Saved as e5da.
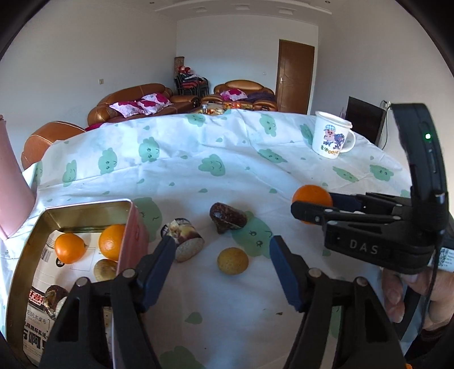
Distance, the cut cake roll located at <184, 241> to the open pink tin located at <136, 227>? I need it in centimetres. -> 4.8 centimeters
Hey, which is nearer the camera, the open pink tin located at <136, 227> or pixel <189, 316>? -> pixel <189, 316>
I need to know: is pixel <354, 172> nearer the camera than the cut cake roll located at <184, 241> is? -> no
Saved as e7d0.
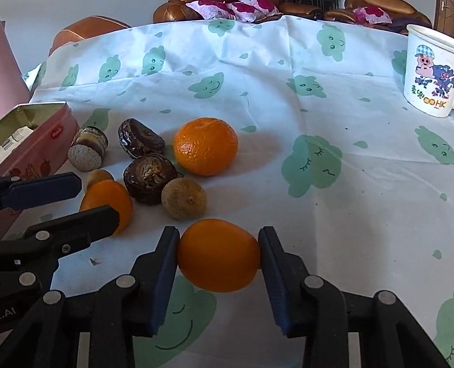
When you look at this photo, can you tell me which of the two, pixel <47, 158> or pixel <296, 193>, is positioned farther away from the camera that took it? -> pixel <47, 158>
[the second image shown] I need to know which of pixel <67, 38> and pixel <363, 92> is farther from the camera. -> pixel <67, 38>
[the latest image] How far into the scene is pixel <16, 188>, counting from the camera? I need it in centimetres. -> 11.6 centimeters
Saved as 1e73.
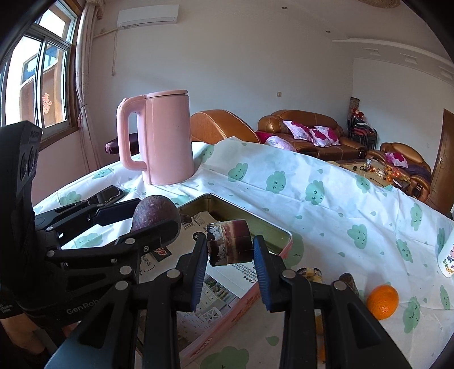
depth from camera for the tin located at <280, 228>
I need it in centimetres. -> 20.2 centimeters
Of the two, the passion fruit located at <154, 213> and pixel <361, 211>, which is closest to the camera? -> the passion fruit located at <154, 213>
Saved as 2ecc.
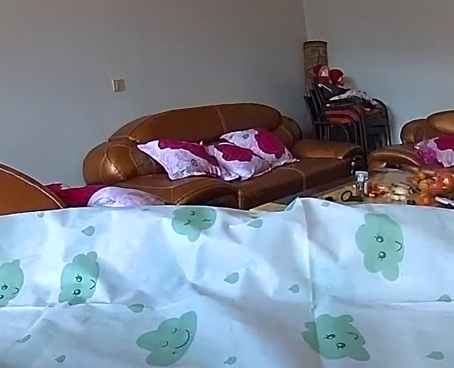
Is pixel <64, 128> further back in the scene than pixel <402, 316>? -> yes
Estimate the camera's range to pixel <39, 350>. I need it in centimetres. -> 29.4 centimeters
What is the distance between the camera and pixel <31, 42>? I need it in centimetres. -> 251.2 centimeters
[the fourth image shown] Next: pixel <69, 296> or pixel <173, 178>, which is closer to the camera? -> pixel <69, 296>
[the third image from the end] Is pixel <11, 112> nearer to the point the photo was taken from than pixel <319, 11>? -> yes
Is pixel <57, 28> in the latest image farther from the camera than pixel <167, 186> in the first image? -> yes
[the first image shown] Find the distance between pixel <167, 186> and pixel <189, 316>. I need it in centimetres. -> 18.1 centimeters
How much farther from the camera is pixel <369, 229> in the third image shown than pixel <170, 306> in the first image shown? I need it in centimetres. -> 13.0 centimeters
